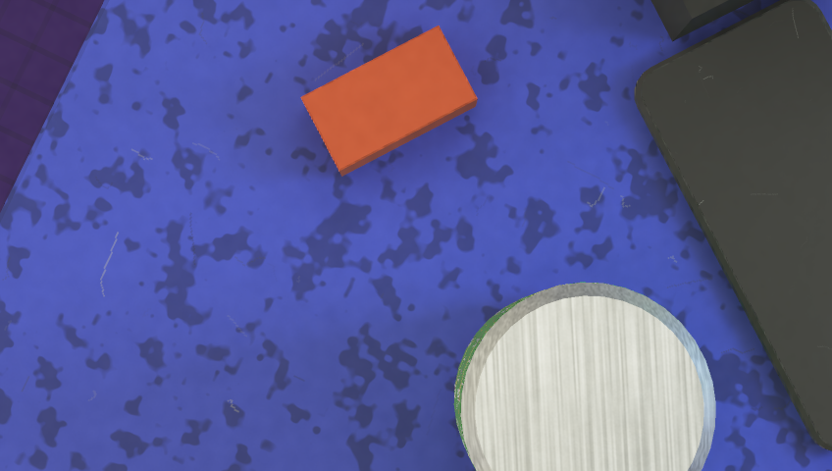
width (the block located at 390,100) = 3.0 cm
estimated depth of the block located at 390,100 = 66.1 cm
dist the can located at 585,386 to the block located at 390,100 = 14.0 cm
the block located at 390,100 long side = 5.2 cm
